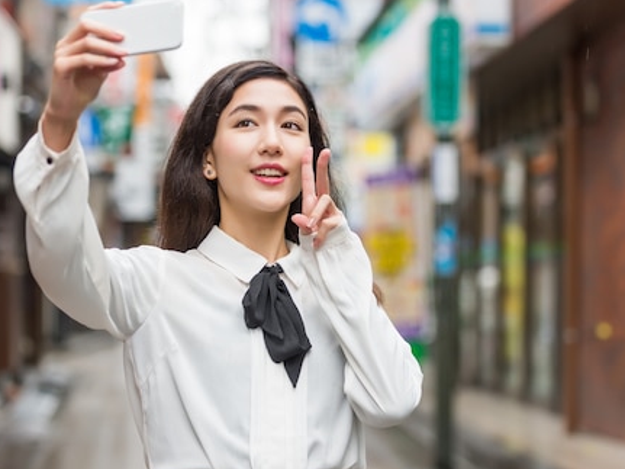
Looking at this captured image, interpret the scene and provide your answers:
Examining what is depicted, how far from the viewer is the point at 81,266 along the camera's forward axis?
102 inches

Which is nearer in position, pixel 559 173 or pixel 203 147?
pixel 203 147

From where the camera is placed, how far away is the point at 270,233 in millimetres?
3040

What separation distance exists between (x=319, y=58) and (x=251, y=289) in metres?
18.2

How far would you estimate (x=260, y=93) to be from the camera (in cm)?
296

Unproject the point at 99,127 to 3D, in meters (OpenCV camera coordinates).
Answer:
(-4.64, -2.34, 28.64)

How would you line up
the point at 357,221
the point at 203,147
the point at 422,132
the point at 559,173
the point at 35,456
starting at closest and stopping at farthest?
the point at 203,147 → the point at 35,456 → the point at 559,173 → the point at 422,132 → the point at 357,221

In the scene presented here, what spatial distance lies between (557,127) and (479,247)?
5183 mm

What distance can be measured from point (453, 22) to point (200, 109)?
349 inches

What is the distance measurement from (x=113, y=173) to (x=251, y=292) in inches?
1295

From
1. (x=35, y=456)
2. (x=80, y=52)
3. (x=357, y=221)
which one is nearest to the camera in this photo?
(x=80, y=52)

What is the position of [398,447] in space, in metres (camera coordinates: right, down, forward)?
(0.91, 2.27, 14.02)

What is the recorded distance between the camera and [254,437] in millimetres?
2765

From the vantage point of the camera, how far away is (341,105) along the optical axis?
69.1 ft

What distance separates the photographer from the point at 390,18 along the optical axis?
20.8 metres

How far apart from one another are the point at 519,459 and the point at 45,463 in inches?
170

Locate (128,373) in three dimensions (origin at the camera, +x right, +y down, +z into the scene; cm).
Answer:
(-41, 31, 296)

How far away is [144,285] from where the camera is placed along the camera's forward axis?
9.38 feet

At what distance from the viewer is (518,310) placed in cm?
1776

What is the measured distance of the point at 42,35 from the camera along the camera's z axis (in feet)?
82.1

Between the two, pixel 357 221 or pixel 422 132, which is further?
pixel 357 221

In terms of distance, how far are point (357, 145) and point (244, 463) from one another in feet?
104

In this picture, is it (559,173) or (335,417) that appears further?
(559,173)
